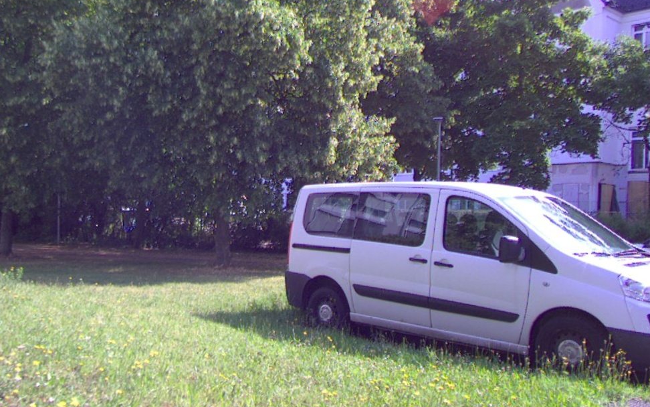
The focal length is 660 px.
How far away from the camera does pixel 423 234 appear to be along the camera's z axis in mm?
7470

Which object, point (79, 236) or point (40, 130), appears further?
point (79, 236)

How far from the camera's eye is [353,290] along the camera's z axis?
26.3ft

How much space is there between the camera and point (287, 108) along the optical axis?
15.9 metres

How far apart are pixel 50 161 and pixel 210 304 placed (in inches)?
374

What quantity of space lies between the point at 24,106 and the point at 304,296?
11.8 meters

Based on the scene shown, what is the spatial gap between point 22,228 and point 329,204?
1124 inches

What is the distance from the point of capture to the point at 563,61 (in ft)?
74.9

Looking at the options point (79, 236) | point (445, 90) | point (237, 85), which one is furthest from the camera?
point (79, 236)

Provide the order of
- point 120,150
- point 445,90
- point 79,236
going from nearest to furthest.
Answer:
1. point 120,150
2. point 445,90
3. point 79,236

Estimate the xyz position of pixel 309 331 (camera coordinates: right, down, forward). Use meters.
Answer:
(-0.19, 1.38, 7.47)

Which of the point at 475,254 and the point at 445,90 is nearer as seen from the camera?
the point at 475,254

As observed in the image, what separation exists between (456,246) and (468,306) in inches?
32.3

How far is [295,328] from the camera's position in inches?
301

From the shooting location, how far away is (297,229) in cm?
878

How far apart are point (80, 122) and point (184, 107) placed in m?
4.18

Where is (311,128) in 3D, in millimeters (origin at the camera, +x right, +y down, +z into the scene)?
(-390, -1909, 17808)

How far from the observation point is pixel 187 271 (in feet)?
53.8

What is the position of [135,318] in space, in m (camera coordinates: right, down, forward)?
(-2.08, 1.22, 7.06)

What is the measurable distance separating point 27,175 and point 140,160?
423 cm

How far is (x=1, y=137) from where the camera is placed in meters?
16.5

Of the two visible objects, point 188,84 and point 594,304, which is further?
point 188,84

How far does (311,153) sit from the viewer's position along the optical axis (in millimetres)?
15502
